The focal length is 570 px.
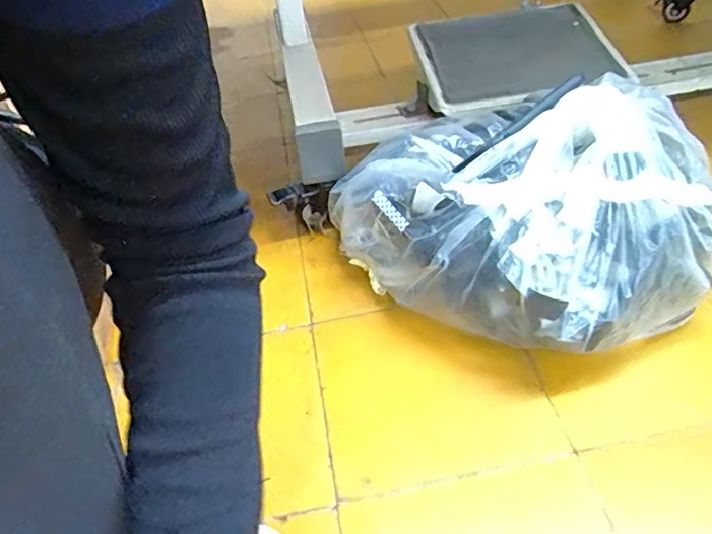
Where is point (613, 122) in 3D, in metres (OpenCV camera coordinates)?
(0.218, -0.122, 0.481)

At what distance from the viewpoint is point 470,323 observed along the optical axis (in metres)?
0.519

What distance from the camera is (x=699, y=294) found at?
50.5 centimetres

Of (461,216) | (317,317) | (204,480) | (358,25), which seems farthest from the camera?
(358,25)

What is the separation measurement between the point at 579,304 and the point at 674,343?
0.346 ft

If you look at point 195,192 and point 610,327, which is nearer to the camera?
point 195,192

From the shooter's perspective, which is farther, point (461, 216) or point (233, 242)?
point (461, 216)

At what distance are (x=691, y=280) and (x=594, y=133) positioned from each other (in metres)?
0.155

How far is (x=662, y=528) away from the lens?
21.21 inches

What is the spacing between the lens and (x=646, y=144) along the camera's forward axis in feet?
1.578

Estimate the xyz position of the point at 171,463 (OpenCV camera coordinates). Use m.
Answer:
(-0.080, 0.086, 0.252)

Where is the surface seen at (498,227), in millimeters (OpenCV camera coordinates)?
(126, -34, 505)

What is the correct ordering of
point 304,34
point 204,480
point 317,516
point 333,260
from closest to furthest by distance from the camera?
point 204,480
point 317,516
point 333,260
point 304,34

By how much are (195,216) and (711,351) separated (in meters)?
0.493

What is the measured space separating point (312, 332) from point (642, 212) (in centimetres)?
33.0

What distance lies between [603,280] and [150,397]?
0.401 m

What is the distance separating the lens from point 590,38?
2.504 feet

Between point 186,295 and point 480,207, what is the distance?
31.0 centimetres

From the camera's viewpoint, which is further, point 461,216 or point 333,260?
point 333,260

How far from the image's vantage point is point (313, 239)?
2.273 feet

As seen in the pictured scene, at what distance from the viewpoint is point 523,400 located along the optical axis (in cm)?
50.7

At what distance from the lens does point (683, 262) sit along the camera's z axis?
0.490 meters

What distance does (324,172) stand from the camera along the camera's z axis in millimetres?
663
